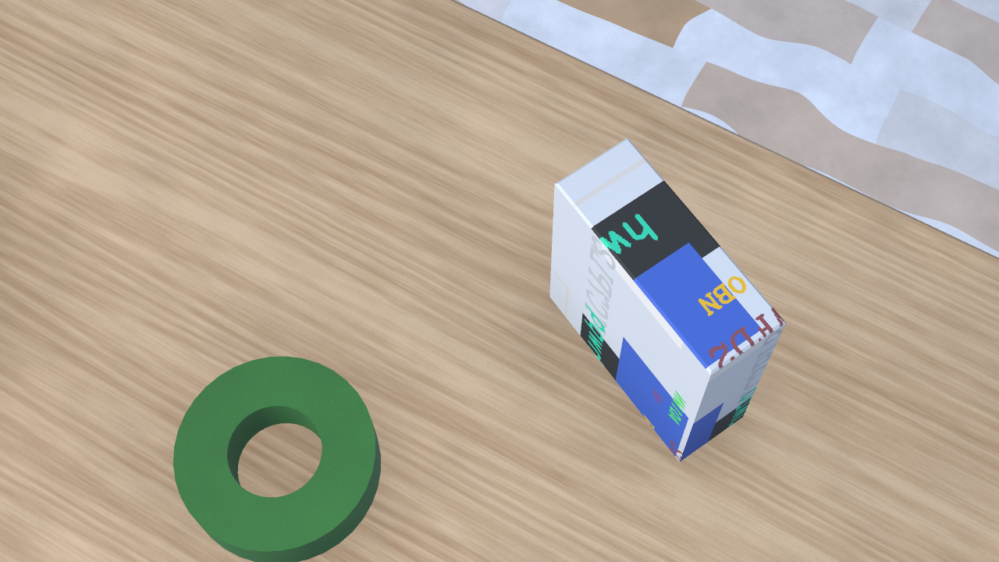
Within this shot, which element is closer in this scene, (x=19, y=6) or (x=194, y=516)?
(x=194, y=516)

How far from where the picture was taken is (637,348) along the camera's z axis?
44.8cm

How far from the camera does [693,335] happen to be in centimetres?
40.5

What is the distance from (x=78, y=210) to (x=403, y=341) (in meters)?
0.14

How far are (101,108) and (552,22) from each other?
781mm

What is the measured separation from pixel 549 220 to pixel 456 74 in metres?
0.07

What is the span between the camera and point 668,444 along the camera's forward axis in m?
0.48

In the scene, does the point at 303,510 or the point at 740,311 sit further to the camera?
the point at 303,510

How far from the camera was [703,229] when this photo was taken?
1.373 ft

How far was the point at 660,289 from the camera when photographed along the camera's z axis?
1.347 ft

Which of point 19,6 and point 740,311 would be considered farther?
point 19,6

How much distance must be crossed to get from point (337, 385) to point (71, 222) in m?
0.13

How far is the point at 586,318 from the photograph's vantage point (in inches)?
18.93

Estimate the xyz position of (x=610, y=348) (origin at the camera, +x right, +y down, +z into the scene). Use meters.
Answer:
(0.038, 0.023, 0.475)

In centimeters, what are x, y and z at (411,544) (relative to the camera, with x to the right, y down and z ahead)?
(-3.0, 9.0, 47.1)

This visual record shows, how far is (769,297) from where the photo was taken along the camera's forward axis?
506 mm

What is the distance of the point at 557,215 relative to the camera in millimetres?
442

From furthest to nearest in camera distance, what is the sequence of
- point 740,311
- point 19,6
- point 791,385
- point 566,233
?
1. point 19,6
2. point 791,385
3. point 566,233
4. point 740,311

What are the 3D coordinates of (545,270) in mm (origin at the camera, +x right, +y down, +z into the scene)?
(17, -4, 512)

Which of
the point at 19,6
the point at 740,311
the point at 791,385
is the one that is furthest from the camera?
the point at 19,6

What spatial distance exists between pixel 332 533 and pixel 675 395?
0.401 ft

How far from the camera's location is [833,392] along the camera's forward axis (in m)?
0.49

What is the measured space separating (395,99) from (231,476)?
166mm
